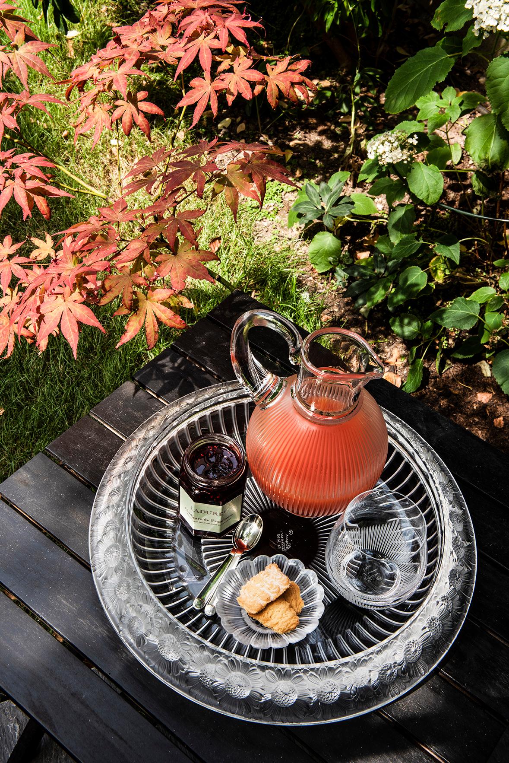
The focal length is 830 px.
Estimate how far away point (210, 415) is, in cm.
94.9
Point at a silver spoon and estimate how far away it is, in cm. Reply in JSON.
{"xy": [231, 561], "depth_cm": 83.6}
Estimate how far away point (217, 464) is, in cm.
80.7
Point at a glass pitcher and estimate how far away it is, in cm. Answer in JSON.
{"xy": [311, 417], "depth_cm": 78.4}
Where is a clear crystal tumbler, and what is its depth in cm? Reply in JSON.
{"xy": [377, 549], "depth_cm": 82.2}
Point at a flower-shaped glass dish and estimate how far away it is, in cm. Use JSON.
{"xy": [251, 625], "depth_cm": 77.8}
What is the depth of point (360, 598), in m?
0.800
